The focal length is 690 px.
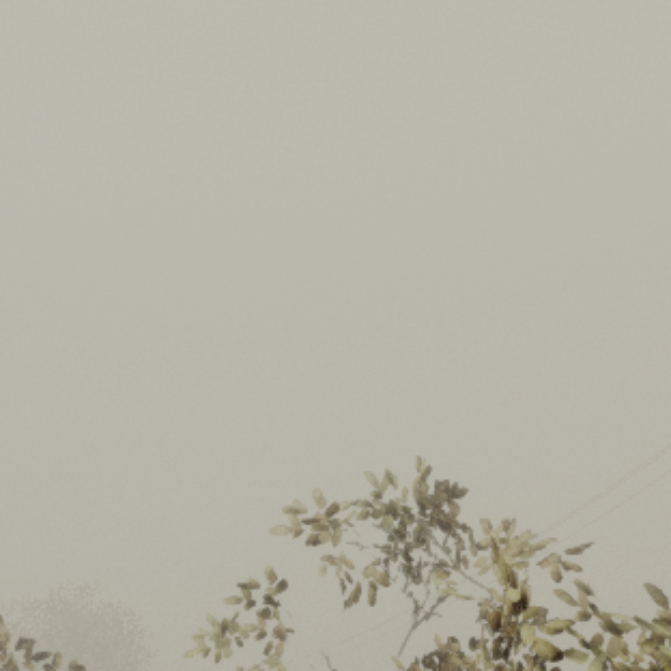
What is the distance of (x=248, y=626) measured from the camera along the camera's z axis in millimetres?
4118

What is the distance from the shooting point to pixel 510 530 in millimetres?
3734

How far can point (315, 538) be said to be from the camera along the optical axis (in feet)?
11.2

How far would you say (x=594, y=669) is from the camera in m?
2.91

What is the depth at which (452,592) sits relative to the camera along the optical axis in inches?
151
